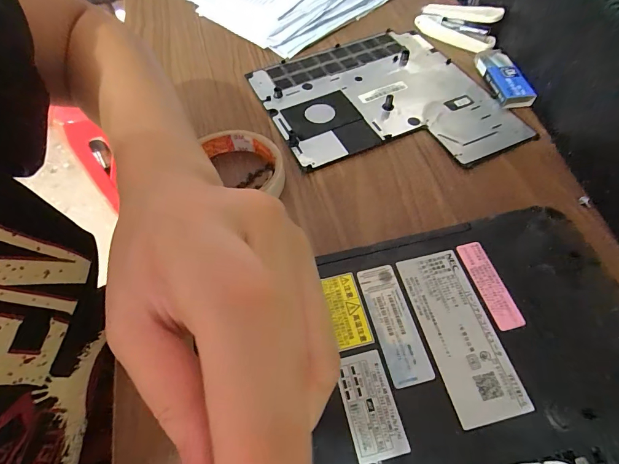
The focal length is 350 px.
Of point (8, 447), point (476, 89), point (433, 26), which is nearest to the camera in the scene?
point (8, 447)

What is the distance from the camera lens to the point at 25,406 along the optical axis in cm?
17.8

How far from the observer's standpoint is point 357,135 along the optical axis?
0.333 metres

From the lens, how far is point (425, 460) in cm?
17.0

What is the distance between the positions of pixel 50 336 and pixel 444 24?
0.467m

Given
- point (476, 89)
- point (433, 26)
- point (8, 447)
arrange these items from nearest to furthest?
point (8, 447) → point (476, 89) → point (433, 26)

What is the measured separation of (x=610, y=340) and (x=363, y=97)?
0.281 meters

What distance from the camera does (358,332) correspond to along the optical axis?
0.201 m

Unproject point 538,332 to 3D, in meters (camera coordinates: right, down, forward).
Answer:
(0.132, 0.058, 0.200)

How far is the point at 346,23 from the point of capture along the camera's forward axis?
432 millimetres

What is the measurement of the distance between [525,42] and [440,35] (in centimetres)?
9.0

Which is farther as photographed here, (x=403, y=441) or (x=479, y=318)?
(x=479, y=318)

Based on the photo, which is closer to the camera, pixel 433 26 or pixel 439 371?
pixel 439 371

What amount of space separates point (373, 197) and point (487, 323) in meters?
0.138

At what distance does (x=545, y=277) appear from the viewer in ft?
0.713

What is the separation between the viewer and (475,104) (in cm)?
34.8

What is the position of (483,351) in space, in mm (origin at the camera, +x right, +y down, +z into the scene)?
(97, 67, 194)

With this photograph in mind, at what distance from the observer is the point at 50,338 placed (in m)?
0.195

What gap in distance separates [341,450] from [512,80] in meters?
0.368

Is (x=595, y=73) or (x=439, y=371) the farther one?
(x=595, y=73)

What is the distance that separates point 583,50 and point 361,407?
1.391 ft

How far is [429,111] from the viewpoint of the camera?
343 millimetres

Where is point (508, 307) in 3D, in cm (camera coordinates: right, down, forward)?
(11.9, 4.5, 20.7)
